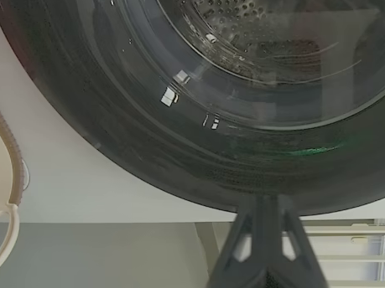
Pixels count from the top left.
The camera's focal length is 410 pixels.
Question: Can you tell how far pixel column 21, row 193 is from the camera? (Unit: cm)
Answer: 55.3 centimeters

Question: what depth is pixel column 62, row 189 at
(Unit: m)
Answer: 0.548 meters

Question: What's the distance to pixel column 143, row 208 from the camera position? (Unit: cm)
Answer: 52.7 centimeters

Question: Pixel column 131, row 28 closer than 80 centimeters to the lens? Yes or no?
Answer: yes

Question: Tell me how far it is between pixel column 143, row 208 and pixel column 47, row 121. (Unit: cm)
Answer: 15.2 centimeters

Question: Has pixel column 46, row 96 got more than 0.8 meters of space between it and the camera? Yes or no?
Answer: no

